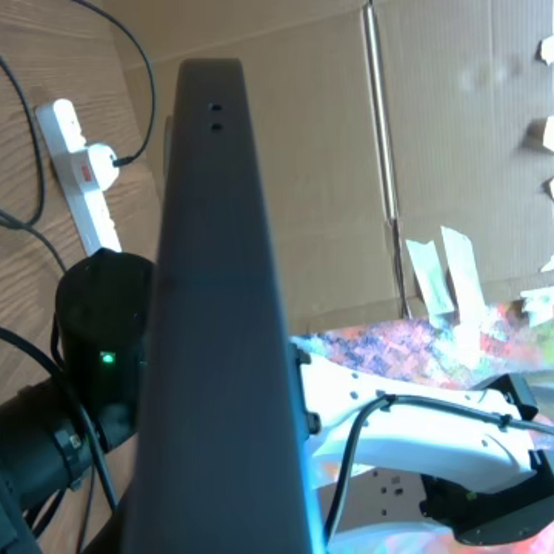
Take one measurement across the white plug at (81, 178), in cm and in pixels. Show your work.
Actual span ≈ 6.4 cm
Edge pixels: (62, 185), (114, 166)
Apparent span = √((114 - 62)² + (185 - 166)²) = 55 px
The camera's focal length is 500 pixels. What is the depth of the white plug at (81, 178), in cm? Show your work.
Depth = focal length · actual span / apparent span = 500 · 6.4 / 55 = 58.2 cm
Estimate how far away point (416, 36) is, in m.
0.84
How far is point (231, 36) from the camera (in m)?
0.86
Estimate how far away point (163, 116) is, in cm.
92.1
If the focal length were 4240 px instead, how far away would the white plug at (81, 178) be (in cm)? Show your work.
Depth = focal length · actual span / apparent span = 4240 · 6.4 / 55 = 493.4 cm
